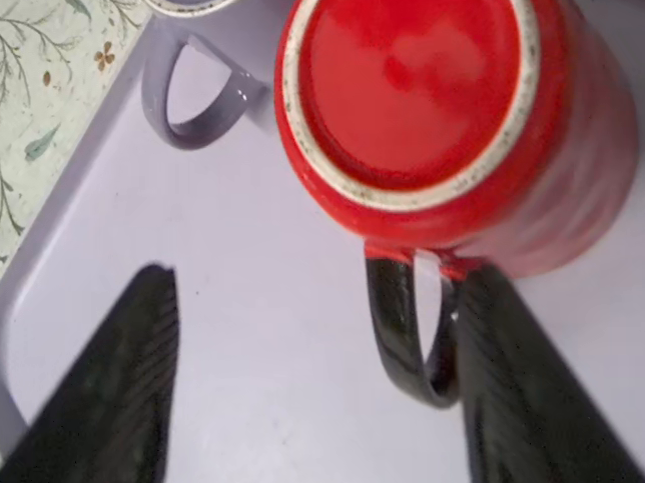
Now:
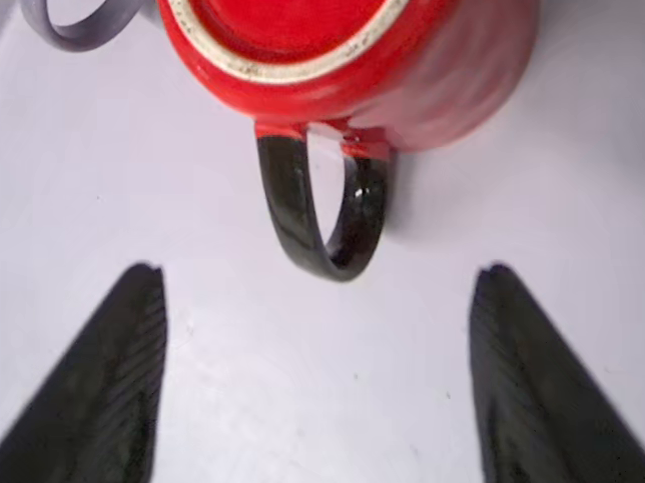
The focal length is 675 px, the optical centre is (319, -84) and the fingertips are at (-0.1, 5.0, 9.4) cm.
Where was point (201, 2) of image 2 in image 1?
[318, 124]
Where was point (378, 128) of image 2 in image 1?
[481, 257]
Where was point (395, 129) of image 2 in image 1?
[497, 259]
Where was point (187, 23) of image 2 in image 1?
[305, 143]
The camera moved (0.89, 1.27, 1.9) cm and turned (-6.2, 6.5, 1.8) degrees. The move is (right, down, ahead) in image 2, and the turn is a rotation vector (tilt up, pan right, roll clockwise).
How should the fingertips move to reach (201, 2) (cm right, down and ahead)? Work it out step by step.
Same point in image 1: (318, 124)
Lens distortion: small
Corrected for the turn = (318, 124) rotated by (6.2, -6.5, -1.8) degrees = (247, 48)
Disparity in x = 247 - 201 = 46 px
Pixels from centre = 247 - 319 = -72 px
Depth = (focal length * move right - pixels from centre * move ahead) / disparity = (675 * 0.89 - (-72) * 1.9) / 46 = (600.75 - (-136.8)) / 46 = 737.55 / 46 = 16.0 cm
Right of the camera = (x - centre x) * depth / focal length = (201 - 319) * 16.0 / 675 = -2.8 cm
Down from the camera = (y - centre y) * depth / focal length = (2 - (-84)) * 16.0 / 675 = 2.0 cm
Offset = (right, down, depth) - fingertips = (-2.8, 2.0, 16.0) - (-0.1, 5.0, 9.4) = (-2.7, -3.0, 6.6) cm
If I closed now, would that point be between the fingertips? no
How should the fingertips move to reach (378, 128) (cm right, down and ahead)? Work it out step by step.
Same point in image 1: (481, 257)
Lens distortion: small, but non-square pixels can throw off triangulation
Depth: about 16.5 cm
Right of the camera: about 1.4 cm
Down from the camera: about 4.9 cm
Offset = (right, down, depth) - fingertips = (1.4, 4.9, 16.5) - (-0.1, 5.0, 9.4) = (1.5, -0.1, 7.1) cm
If I closed now, would that point be between the fingertips? no
